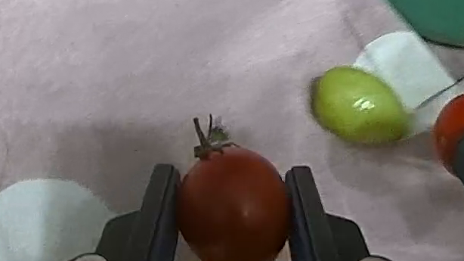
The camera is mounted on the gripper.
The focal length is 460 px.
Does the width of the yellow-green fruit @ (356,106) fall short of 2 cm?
no
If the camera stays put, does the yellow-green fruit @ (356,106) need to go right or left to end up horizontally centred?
left
